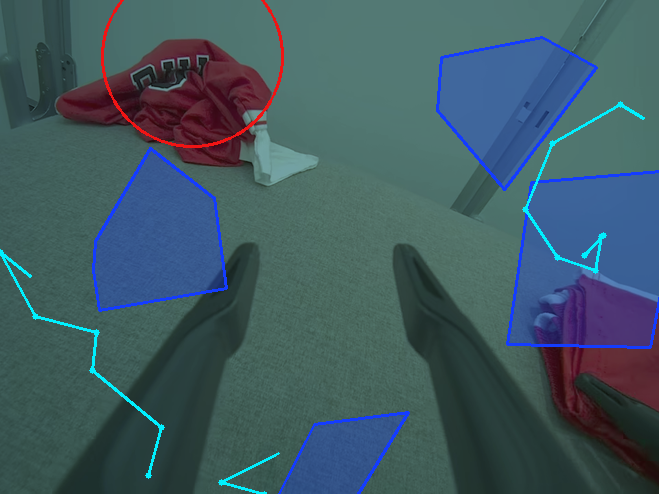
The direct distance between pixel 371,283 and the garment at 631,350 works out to 20.1 cm.
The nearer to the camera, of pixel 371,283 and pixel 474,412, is pixel 474,412.
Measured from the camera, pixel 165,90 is 31.7 cm away.
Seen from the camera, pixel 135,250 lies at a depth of 22.2 cm.
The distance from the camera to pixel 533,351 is 27.6 cm.
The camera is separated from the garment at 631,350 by 25.4 cm.
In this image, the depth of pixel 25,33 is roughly 63.5 cm.
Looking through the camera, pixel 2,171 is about 23.9 cm away.
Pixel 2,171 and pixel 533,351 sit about 44.5 cm from each other.
